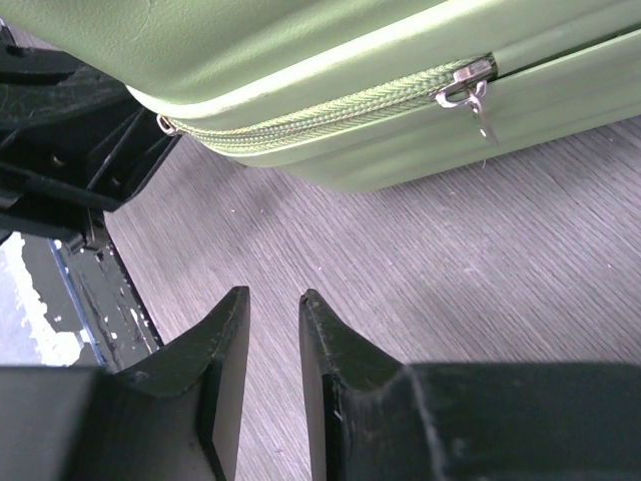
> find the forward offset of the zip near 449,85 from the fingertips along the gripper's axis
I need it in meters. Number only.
0.009
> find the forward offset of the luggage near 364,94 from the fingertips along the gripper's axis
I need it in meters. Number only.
0.016
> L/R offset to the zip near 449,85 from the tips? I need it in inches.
right: 1.6
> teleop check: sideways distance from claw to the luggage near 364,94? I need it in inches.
right: 0.9
